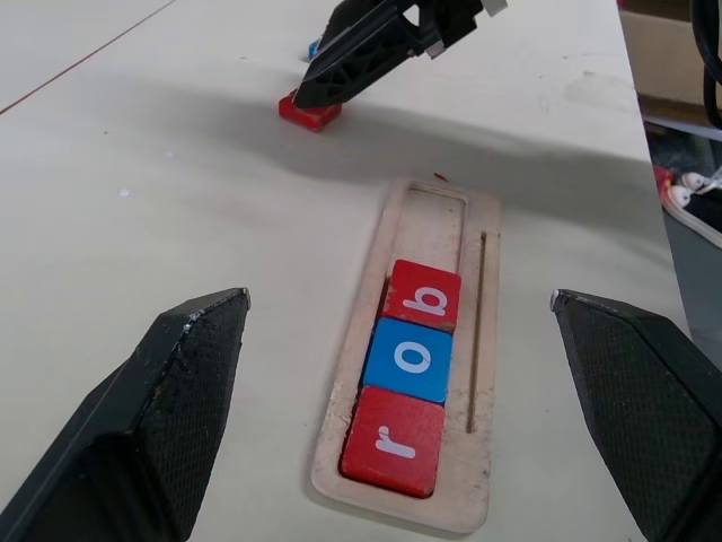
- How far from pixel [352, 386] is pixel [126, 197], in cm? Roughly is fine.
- About 15 centimetres.
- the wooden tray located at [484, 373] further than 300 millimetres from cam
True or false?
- False
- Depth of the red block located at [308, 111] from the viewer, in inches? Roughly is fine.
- Close to 10 inches.
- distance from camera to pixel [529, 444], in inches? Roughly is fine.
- About 6 inches.
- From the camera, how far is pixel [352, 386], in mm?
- The depth is 156 millimetres.
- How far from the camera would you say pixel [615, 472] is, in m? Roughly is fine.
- Approximately 0.08 metres.
